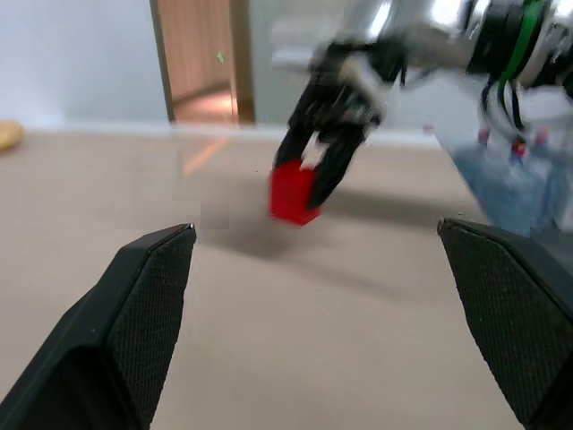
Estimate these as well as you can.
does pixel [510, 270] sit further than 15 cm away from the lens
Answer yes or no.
no
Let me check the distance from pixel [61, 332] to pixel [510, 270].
8 cm
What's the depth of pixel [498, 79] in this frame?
30 cm
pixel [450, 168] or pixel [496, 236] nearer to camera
pixel [496, 236]
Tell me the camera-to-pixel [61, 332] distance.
6 cm
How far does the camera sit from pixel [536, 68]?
29 cm
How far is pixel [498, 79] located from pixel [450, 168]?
18 cm
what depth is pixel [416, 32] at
27 cm
